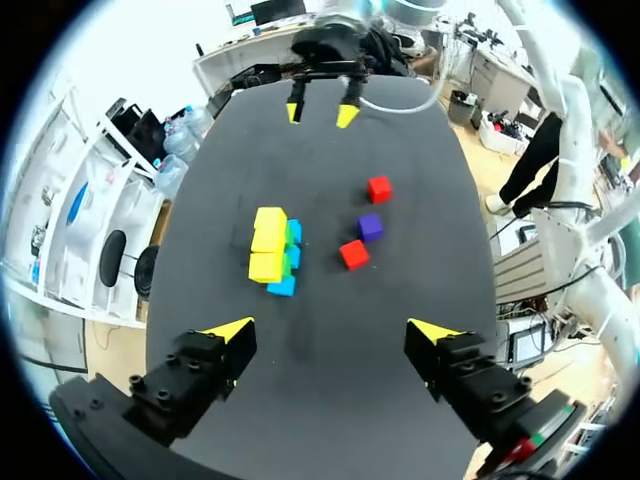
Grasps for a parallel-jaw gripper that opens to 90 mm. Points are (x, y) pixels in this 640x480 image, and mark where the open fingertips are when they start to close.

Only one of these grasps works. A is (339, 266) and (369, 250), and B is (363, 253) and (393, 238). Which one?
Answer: A

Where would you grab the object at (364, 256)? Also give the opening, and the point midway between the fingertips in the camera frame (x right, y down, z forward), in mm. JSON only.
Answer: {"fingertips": [[338, 265], [370, 250]], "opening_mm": 53, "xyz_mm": [37, 19, 311]}

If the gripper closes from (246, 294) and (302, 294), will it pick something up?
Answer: No

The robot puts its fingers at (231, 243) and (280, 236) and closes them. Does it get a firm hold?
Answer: No

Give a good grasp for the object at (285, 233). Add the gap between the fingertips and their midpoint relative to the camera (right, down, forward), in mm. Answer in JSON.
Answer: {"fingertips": [[249, 252], [301, 247]], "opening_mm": 75, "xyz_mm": [-73, 8, 272]}

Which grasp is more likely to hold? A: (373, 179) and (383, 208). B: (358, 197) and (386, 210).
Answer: A

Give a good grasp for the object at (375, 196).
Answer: [[364, 196], [392, 190]]

